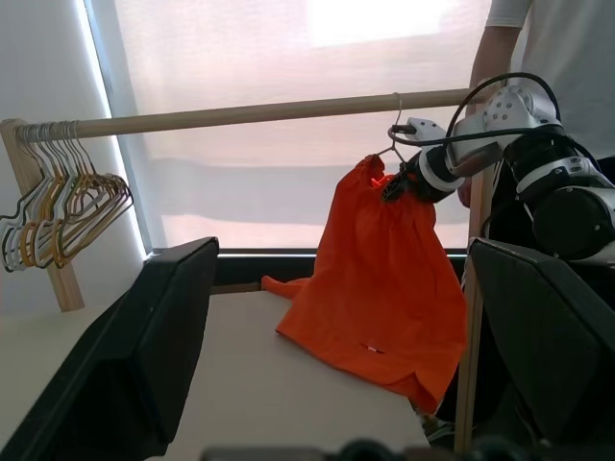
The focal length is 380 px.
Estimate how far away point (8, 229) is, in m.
0.553
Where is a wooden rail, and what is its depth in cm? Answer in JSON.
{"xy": [239, 113], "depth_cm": 59.6}
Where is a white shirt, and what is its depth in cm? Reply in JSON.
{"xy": [557, 38], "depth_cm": 61.1}
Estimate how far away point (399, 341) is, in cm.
51.0
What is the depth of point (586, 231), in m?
0.304
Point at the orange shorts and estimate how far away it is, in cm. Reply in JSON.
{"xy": [384, 279], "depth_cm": 56.8}
